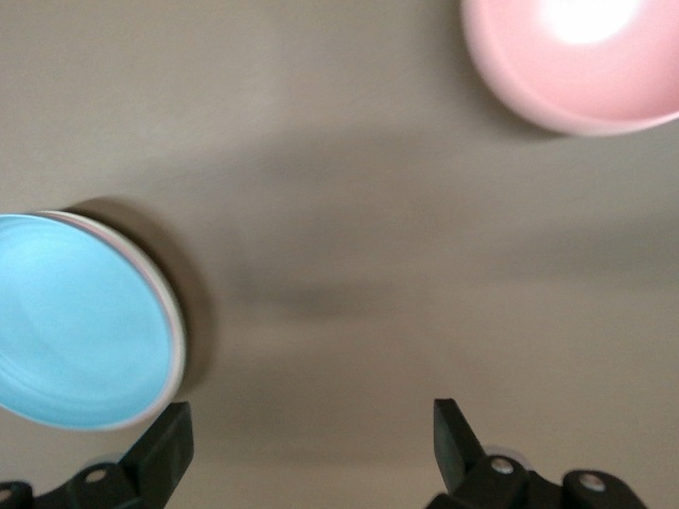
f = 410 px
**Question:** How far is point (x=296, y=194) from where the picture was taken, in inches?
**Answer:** around 11.4 in

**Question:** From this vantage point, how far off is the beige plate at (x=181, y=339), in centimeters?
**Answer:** around 30.4 cm

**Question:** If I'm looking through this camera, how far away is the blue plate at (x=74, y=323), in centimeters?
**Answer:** around 32.6 cm

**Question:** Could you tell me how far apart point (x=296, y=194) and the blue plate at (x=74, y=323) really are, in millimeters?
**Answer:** around 210 mm

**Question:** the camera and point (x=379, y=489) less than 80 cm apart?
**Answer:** yes

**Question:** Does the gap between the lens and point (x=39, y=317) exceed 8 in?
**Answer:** yes

